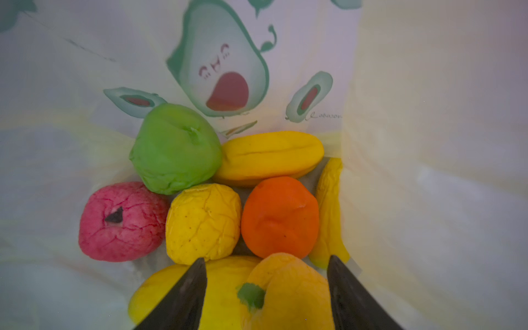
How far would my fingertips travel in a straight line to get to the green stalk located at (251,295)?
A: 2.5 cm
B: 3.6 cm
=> A
